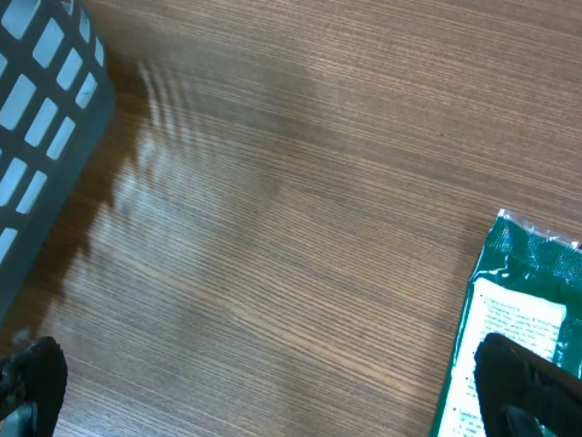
Prompt: What's the depth to the point at (x=199, y=41)? Give it in cm. Roughly is fine.
Response: 31 centimetres

Prompt: How far off is the point at (x=251, y=46) from whoever took this picture? Give it in cm. Roughly is fine.
Response: 30 centimetres

Prompt: How far away from the viewer does the point at (x=126, y=237) sit? Give it in cm. Roughly is fine.
Response: 27 centimetres

Prompt: Nearer to camera: the point at (x=564, y=393), or the point at (x=235, y=278)?
Response: the point at (x=564, y=393)

Prompt: What's the length of the vector from the point at (x=251, y=46) to the point at (x=564, y=393)? Give it in cm. Roughly is fine.
Response: 30 centimetres

Prompt: Report the depth value at the point at (x=140, y=329). Give it in cm. Roughly is fine.
Response: 26 centimetres

